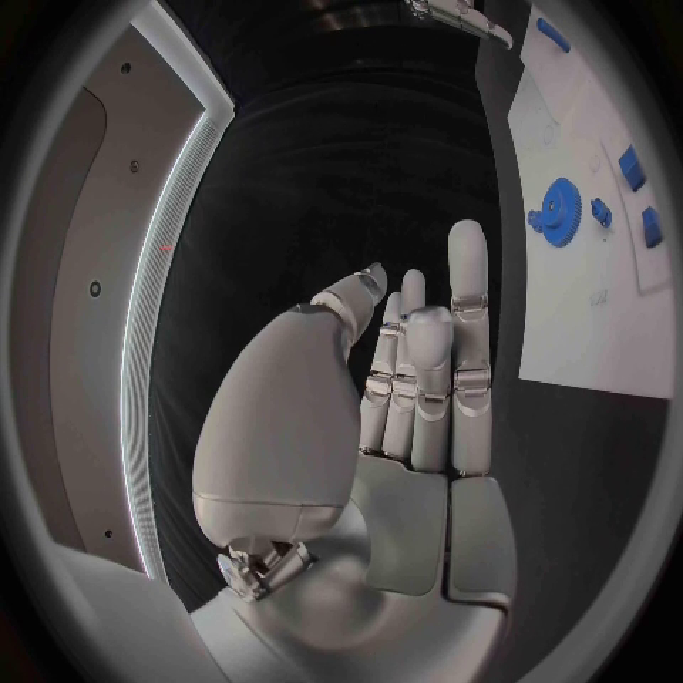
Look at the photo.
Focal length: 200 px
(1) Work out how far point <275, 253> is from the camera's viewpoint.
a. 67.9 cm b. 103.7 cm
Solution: a
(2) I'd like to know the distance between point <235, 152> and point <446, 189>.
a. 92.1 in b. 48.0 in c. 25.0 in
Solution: b
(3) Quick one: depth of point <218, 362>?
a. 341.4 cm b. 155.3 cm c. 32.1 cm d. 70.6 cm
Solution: d
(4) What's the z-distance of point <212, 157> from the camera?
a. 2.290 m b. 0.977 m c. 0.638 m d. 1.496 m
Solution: b
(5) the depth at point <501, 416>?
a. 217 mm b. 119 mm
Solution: a
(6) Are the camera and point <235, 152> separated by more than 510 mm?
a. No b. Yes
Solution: b
